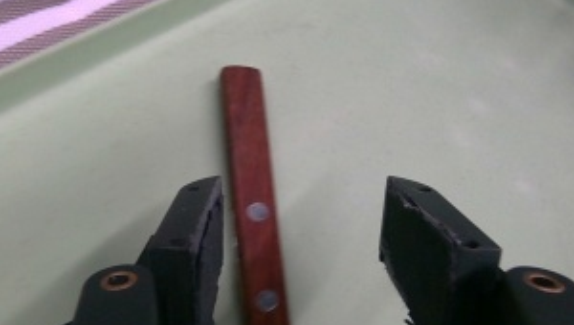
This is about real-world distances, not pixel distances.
How far is point [486, 205] to point [46, 239]? Answer: 16.1 cm
What's the distance from my viewpoint to point [257, 291]? Answer: 11.8 cm
Is it point [567, 125] or point [266, 123] that's closer to the camera? Answer: point [266, 123]
What is the distance between the camera and point [180, 27]? Answer: 17.7 cm
